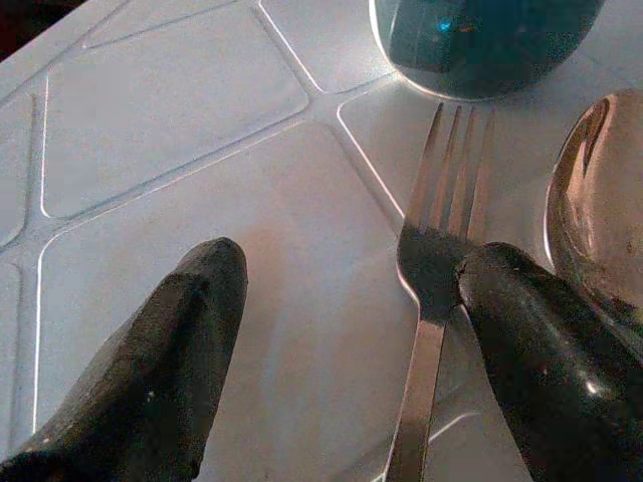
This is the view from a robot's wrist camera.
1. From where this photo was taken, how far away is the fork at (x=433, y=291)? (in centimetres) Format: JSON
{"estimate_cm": 10.1}
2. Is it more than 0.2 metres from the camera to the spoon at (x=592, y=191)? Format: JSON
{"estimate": false}
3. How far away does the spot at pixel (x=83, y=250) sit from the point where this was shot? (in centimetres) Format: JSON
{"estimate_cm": 11.6}
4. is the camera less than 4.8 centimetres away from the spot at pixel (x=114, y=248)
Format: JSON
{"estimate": false}
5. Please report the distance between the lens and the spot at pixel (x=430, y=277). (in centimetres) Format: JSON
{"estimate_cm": 10.3}
